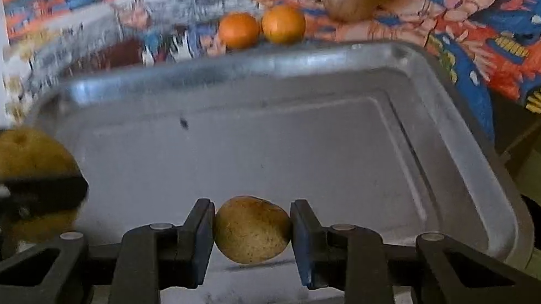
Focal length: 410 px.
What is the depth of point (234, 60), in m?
0.299
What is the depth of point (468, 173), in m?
0.212
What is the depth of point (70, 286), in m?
0.069
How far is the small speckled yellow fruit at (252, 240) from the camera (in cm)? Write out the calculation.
True size ≈ 2.2 cm
Opposite edges: (252, 196), (252, 265)
Size in the image = 265 − 196 = 69 px
Depth = focal length × true size / size in the image = 410 × 2.2 / 69 = 13.1 cm
